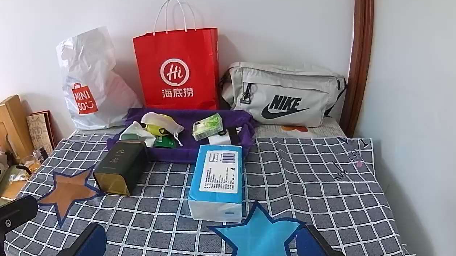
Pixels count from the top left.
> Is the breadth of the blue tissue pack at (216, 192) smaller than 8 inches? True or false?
true
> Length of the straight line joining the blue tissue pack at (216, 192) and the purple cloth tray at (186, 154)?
about 6.3 inches
